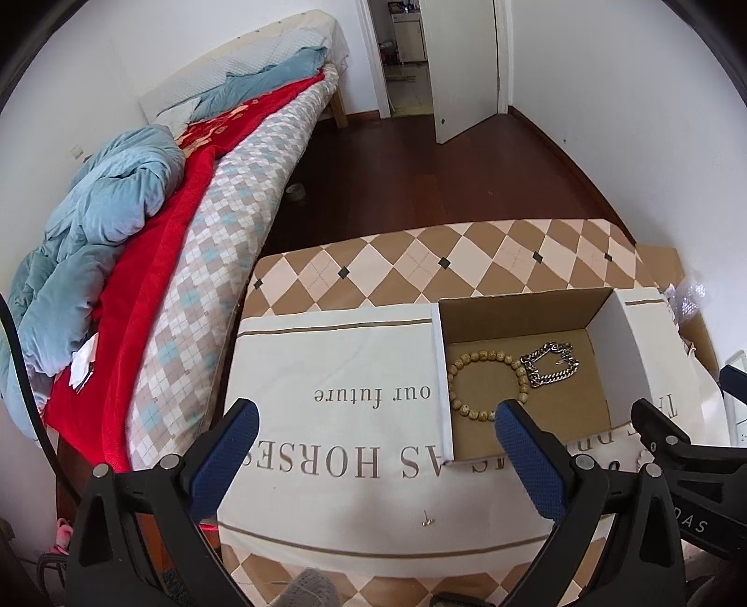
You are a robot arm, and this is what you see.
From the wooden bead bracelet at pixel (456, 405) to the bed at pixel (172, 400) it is 33.6 cm.
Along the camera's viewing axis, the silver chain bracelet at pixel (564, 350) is 24.3 cm out.
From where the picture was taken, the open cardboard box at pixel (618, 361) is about 19.1 cm away.
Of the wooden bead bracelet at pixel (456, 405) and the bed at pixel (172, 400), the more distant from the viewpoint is the bed.
